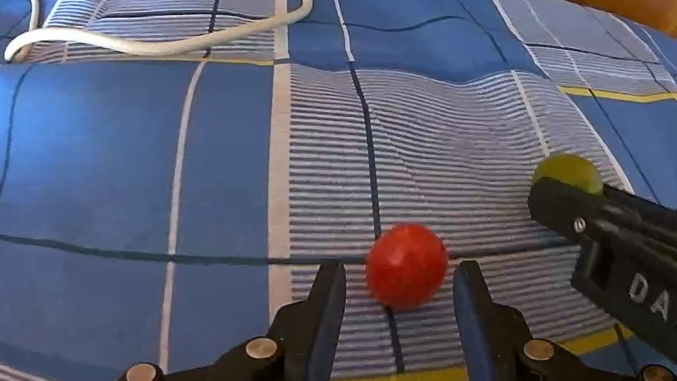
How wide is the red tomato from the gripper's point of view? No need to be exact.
approximately 1 inch
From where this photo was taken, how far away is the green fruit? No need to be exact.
approximately 6 inches
